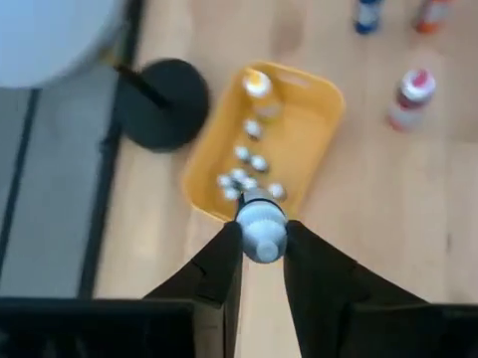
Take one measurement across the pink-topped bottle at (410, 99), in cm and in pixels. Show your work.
True size ≈ 3.1 cm
Edge pixels: (397, 93), (424, 106)
Size in the image = sqrt((424 - 397)^2 + (106 - 93)^2) = 30 px
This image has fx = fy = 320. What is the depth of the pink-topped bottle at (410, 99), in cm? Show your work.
Depth = focal length * true size / size in the image = 320 * 3.1 / 30 = 33.1 cm
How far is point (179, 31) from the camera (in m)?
0.551
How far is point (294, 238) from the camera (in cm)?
9.1
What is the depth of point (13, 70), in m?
0.243
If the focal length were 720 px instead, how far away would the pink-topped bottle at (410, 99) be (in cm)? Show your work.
Depth = focal length * true size / size in the image = 720 * 3.1 / 30 = 74.4 cm
